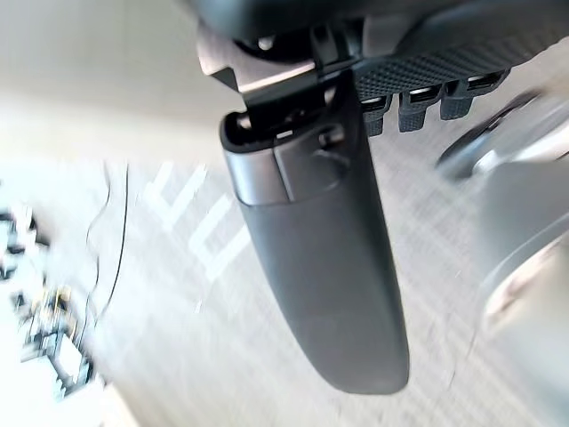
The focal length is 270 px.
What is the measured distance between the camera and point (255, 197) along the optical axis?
0.052m

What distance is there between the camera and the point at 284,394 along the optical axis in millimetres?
766

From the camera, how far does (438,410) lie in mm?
617

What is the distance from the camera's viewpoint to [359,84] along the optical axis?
0.061 metres

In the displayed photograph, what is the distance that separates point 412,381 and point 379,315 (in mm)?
721

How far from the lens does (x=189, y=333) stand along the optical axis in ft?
2.856

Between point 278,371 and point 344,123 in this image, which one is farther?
point 278,371

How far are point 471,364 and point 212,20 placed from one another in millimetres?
774

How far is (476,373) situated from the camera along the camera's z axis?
590 millimetres

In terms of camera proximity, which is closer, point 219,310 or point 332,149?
point 332,149

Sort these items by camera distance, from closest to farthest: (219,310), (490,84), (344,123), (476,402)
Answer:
(344,123) → (490,84) → (476,402) → (219,310)

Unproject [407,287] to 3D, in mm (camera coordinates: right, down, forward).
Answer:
(266, 161, 615)

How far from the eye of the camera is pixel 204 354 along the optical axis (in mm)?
855

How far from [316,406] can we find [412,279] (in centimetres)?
44.1

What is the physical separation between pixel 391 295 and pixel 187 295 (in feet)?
2.989

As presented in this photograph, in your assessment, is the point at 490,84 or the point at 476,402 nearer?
the point at 490,84

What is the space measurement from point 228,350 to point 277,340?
0.581 feet

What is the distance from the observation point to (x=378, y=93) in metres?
0.072

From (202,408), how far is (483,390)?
0.800 metres

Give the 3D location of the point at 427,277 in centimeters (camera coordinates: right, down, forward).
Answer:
(30.4, 13.6, 60.1)

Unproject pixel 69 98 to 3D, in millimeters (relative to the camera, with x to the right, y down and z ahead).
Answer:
(-196, -105, 235)

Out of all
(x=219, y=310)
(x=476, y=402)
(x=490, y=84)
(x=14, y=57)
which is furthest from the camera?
(x=219, y=310)

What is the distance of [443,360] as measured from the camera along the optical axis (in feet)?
1.992
